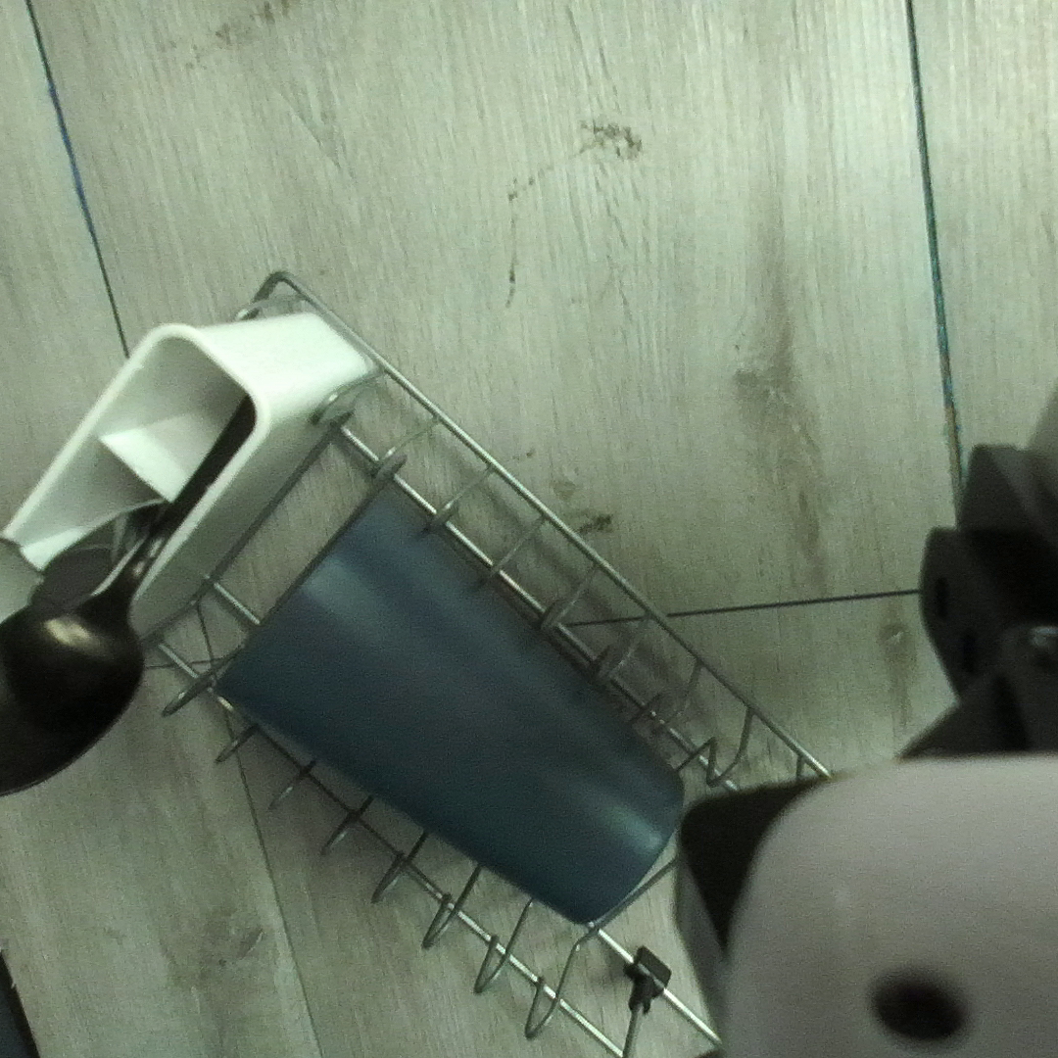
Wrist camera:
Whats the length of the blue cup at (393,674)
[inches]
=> 5.9 inches or so.
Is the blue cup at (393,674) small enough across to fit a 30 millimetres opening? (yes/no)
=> No
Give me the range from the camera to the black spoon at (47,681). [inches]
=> 11.2 inches from the camera.
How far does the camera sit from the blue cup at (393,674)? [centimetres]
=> The blue cup at (393,674) sits about 33.4 centimetres away.
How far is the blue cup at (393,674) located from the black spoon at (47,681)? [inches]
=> Around 3.8 inches.
